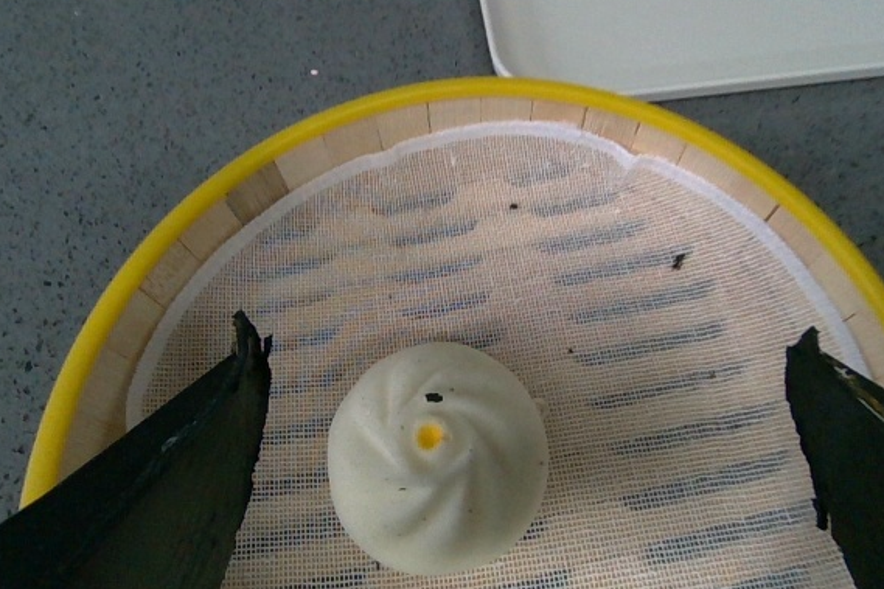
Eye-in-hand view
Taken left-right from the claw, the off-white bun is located 1.5 cm to the left.
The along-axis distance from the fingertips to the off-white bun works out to 1.8 cm.
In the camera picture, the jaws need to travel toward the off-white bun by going down.
